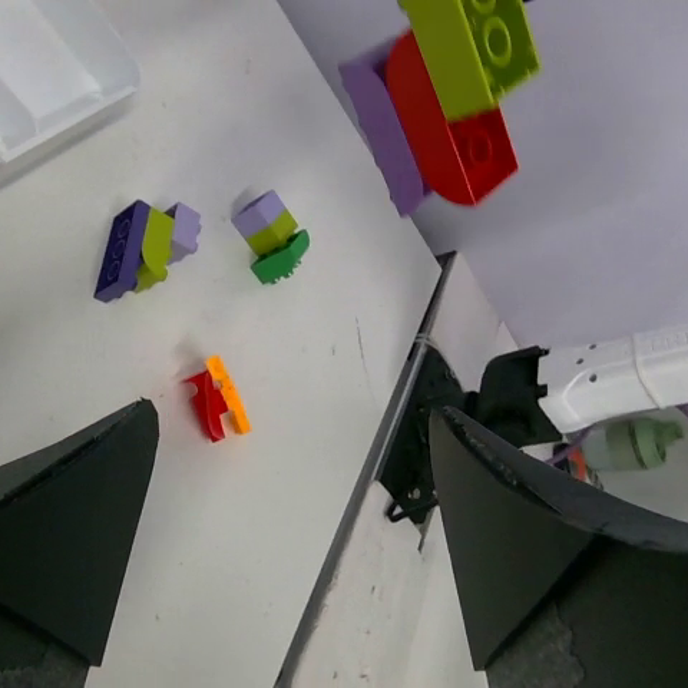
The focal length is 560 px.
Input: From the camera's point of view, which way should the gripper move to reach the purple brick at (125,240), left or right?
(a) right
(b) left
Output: (b) left
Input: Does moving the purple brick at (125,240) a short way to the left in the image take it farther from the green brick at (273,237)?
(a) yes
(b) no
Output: (a) yes
